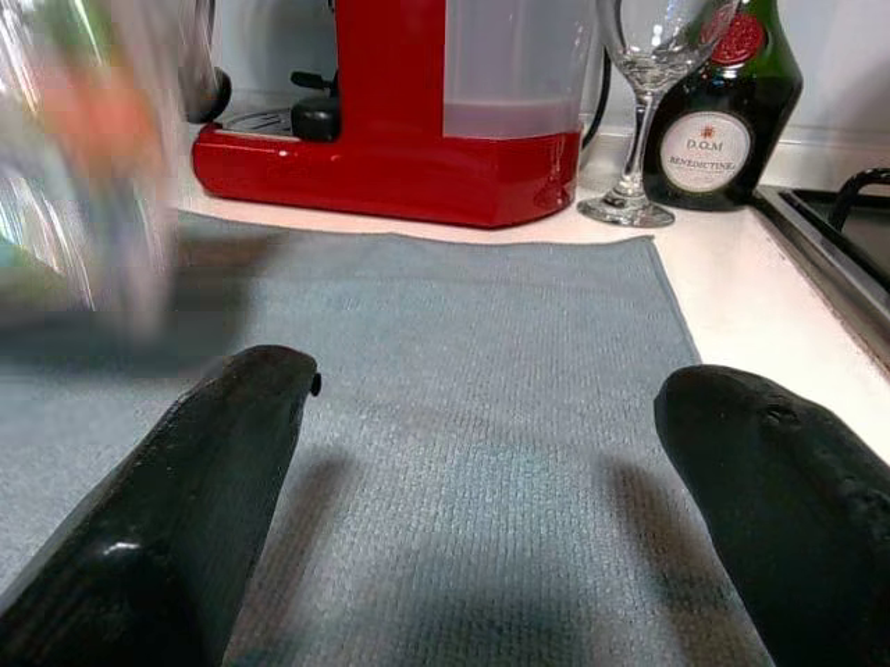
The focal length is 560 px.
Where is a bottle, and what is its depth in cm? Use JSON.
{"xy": [718, 124], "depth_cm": 36.5}
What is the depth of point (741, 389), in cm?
8.2
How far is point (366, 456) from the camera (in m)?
0.145
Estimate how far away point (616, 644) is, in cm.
10.2
